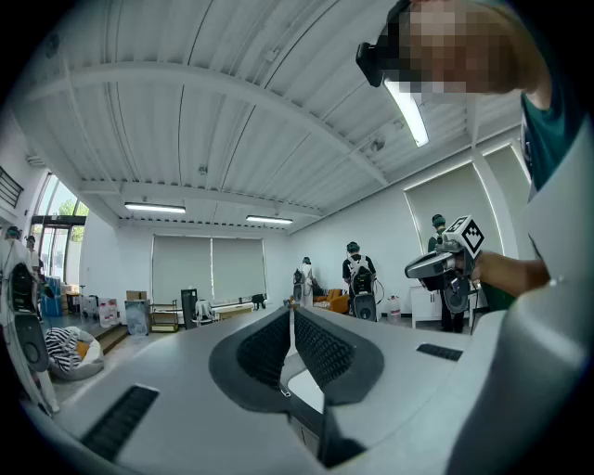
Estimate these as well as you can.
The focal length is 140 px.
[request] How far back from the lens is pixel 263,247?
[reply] 4.742 m
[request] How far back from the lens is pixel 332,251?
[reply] 4.068 m
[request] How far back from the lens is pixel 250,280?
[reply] 4.275 m
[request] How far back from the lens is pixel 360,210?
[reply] 3.421 m
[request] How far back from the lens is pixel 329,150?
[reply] 2.040 m
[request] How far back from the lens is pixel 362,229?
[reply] 3.358 m
